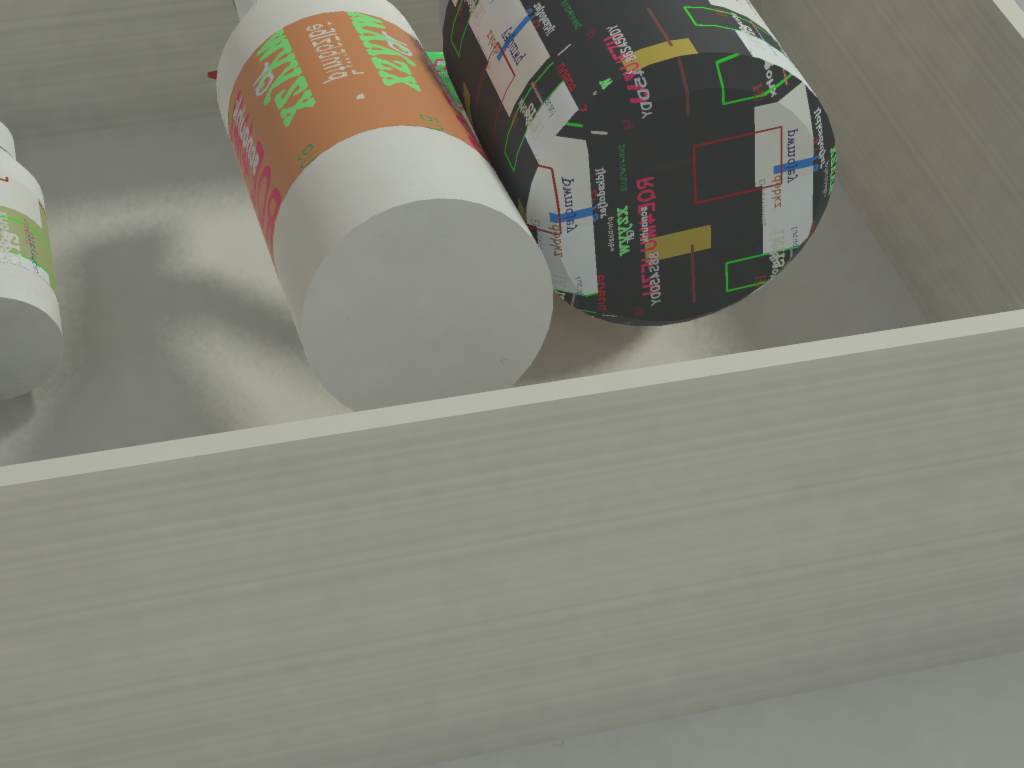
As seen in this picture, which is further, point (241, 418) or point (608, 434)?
point (241, 418)

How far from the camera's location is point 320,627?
50.2 centimetres

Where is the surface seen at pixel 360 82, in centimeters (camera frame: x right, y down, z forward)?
(-3.8, -7.5, 53.6)

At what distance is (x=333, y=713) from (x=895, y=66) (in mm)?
289

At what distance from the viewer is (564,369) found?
659mm

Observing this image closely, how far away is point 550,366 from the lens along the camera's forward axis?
65.9cm

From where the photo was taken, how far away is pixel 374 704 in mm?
525

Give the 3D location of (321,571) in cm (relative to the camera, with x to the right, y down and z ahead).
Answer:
(-4.4, 4.3, 48.9)

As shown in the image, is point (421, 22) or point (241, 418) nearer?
point (241, 418)

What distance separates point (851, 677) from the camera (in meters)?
0.570

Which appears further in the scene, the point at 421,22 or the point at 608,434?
the point at 421,22

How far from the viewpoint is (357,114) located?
1.708 feet

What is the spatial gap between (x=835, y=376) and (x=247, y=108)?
0.574 ft

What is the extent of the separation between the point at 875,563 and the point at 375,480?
5.55 inches

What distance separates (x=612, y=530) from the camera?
506 mm

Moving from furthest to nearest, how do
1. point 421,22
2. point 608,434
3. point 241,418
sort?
point 421,22, point 241,418, point 608,434

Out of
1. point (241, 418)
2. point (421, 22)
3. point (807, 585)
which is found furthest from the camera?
point (421, 22)

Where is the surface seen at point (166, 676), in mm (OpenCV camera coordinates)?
(-81, 68, 499)

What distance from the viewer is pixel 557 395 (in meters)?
0.474

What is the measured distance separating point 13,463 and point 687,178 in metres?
0.227

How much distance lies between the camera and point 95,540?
0.464 metres

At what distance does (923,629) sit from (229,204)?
0.282 m

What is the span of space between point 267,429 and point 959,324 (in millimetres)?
162
